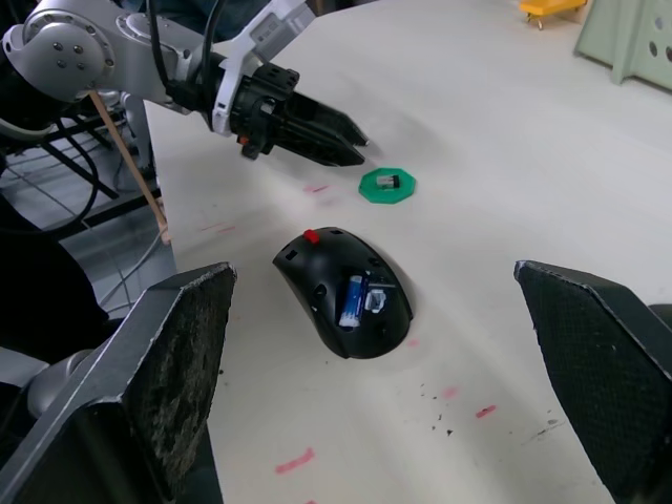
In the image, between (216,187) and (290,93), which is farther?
(216,187)

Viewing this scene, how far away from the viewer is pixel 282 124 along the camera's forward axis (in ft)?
1.04

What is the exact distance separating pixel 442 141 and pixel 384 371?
245 mm

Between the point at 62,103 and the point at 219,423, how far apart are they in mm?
262

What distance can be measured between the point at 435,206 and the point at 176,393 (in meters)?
0.29

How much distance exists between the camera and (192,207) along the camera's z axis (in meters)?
0.37

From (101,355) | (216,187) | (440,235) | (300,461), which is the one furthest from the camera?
(216,187)

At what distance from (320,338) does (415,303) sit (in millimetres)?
65

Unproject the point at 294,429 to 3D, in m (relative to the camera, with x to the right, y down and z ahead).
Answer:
(-0.021, 0.097, 0.215)

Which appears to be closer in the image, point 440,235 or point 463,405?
point 463,405

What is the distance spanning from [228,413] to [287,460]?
0.04m

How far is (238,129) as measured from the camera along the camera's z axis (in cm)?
31.8

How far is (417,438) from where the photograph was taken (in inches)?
8.00

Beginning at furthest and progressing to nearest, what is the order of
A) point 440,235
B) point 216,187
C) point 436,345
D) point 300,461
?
point 216,187 → point 440,235 → point 436,345 → point 300,461

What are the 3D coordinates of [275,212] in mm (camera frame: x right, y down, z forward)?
(-51, -30, 350)

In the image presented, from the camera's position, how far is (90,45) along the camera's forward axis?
0.27m

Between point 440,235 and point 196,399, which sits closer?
point 196,399

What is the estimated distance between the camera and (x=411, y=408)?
215 millimetres

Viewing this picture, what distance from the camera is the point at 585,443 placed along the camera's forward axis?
2.98 inches

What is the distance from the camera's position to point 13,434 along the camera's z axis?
0.33 meters

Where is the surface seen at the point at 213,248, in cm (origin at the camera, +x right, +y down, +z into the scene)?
(-9.8, 0.1, 33.0)

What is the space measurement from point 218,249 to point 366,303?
0.472 ft

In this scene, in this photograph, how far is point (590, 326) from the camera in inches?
2.88
